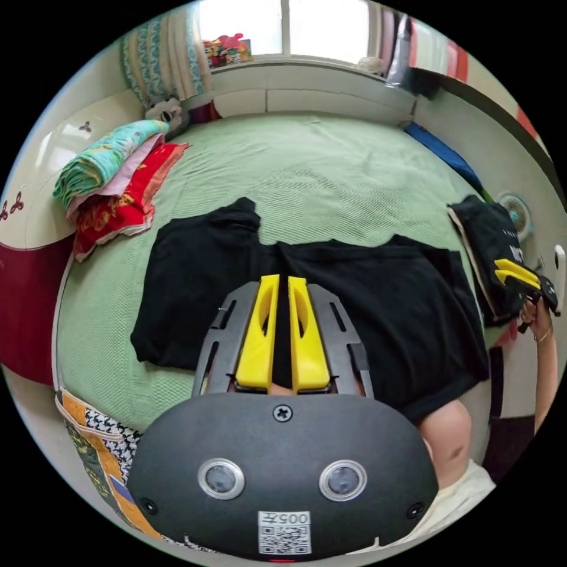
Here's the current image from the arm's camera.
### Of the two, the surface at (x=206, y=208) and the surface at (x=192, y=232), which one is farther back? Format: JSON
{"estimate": "surface at (x=206, y=208)"}

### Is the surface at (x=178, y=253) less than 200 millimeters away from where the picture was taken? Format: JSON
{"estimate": false}

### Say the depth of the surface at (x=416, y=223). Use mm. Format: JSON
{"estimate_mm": 331}

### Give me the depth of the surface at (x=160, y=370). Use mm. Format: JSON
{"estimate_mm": 219}

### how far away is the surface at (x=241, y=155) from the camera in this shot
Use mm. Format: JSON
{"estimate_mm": 455}

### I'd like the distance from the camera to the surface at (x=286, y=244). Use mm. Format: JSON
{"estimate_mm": 282}

